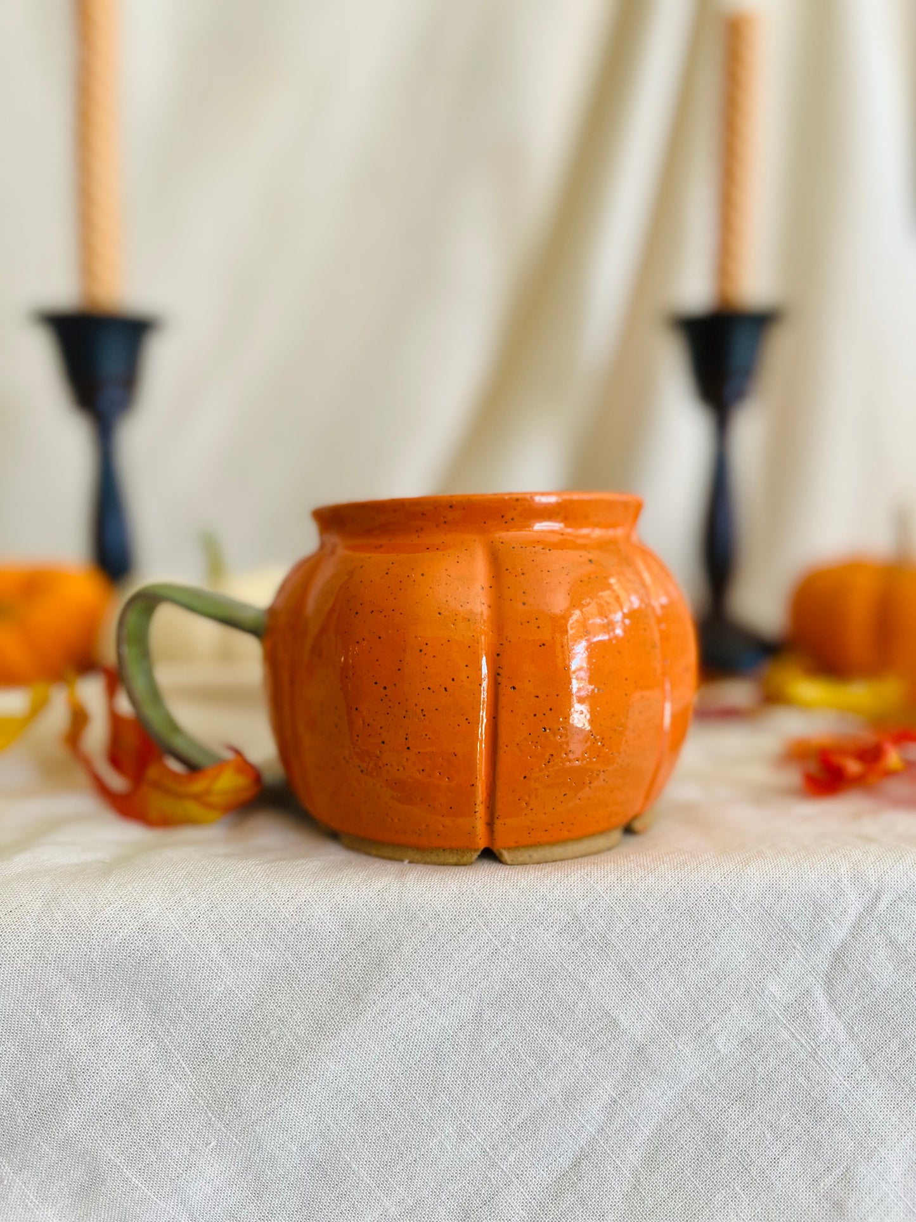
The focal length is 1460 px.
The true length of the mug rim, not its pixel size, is 7.3 cm.
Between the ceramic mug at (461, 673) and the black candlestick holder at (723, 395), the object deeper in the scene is the black candlestick holder.
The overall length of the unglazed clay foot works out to 6.8 cm.
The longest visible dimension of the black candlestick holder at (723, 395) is 14.1 cm.
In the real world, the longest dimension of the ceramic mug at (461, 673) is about 12.6 cm.
